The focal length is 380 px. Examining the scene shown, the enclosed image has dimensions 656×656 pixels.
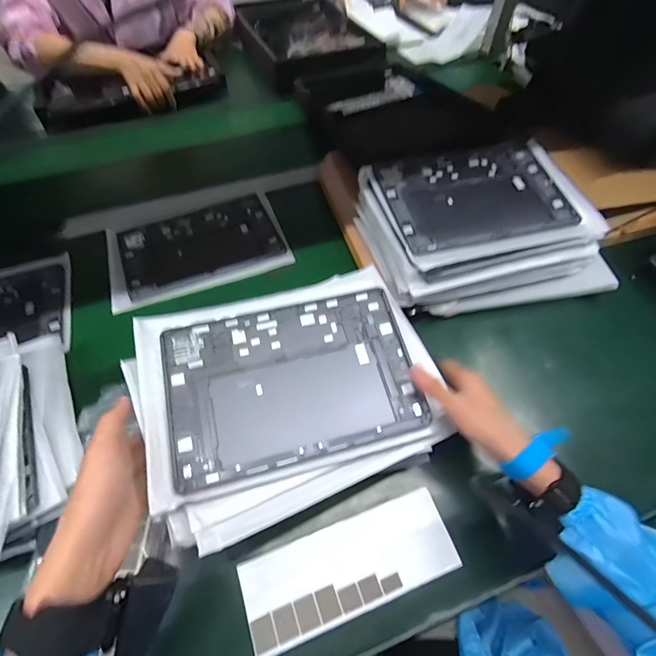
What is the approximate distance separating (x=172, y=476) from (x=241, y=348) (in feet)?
0.454

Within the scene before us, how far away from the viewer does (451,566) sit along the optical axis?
0.389 metres

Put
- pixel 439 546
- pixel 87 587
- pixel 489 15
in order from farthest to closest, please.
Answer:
pixel 489 15 > pixel 439 546 > pixel 87 587

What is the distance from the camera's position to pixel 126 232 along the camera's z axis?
0.653 meters

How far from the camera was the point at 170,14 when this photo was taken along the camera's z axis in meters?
1.038

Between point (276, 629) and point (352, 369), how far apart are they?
0.261m

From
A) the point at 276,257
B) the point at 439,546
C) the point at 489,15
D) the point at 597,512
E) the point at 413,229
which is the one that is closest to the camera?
the point at 597,512

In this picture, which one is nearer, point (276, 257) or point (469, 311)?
point (469, 311)

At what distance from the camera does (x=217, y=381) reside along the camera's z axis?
1.282 feet

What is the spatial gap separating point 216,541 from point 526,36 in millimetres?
1592

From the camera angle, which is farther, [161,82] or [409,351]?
[161,82]

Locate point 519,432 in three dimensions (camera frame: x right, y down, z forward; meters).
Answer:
(0.192, 0.105, 0.376)

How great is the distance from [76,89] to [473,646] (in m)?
1.469

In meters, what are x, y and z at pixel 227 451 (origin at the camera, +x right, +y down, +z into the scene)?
(-0.097, 0.119, 0.362)

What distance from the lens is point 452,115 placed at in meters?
0.778

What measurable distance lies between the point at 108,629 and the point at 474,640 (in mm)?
418

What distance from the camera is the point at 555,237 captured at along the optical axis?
1.673 feet

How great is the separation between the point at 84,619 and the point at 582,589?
40.9cm

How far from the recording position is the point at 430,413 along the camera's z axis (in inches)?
15.21

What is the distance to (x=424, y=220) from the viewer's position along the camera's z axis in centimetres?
50.5

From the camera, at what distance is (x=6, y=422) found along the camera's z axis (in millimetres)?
387

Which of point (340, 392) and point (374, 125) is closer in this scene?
point (340, 392)

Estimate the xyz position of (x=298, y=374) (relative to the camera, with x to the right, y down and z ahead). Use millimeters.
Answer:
(-31, 49, 402)
